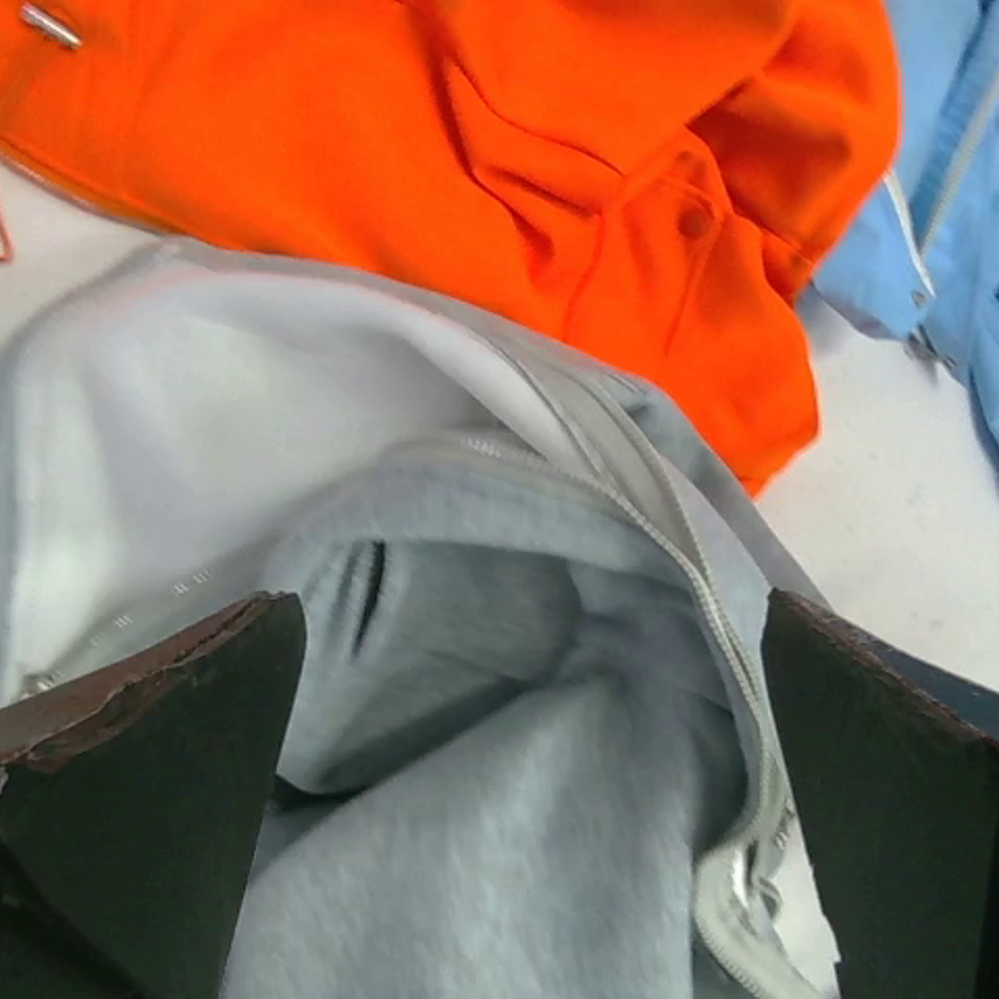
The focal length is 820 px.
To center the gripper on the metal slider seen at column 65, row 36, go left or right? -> For the metal slider seen at column 65, row 36, it's left.
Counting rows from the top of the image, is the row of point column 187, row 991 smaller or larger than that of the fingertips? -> The row number is larger for point column 187, row 991.
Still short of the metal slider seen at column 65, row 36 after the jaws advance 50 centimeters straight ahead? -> no
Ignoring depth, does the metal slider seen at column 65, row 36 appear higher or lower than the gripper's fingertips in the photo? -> In the photo, the metal slider seen at column 65, row 36 appears higher than the gripper's fingertips.
